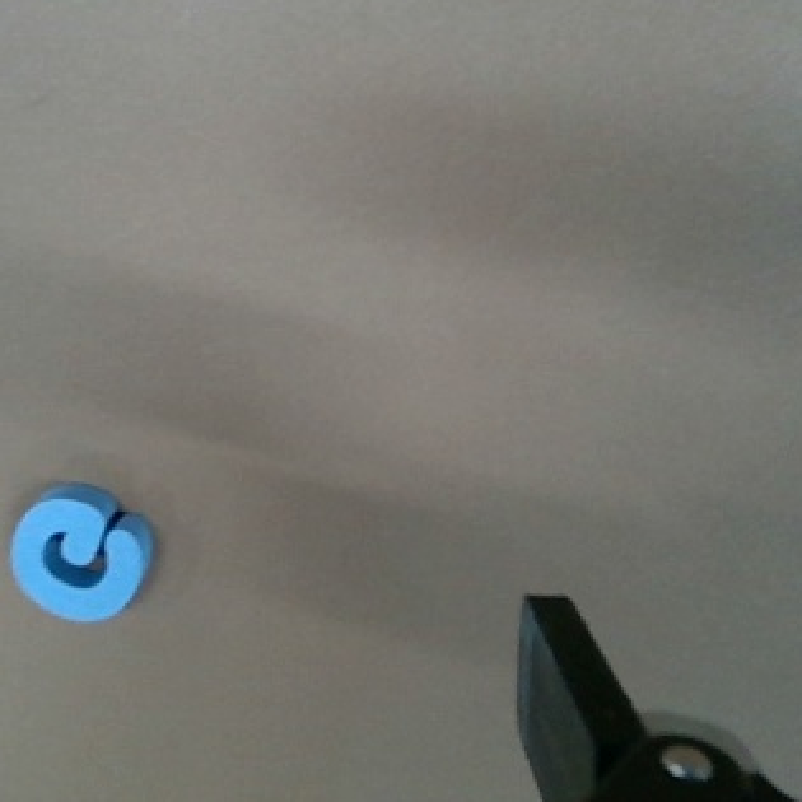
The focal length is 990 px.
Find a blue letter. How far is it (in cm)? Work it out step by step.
Position in the image: (85, 553)
Opposite edges: (21, 515), (136, 591)
Apparent span = √((136 − 21)² + (591 − 515)²) = 138 px
Actual span ≈ 3.2 cm
Depth = focal length × actual span ÷ apparent span = 990 × 3.2 ÷ 138 = 23.0 cm
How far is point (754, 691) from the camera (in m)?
0.222
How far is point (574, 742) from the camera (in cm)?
12.0
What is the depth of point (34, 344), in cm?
22.7
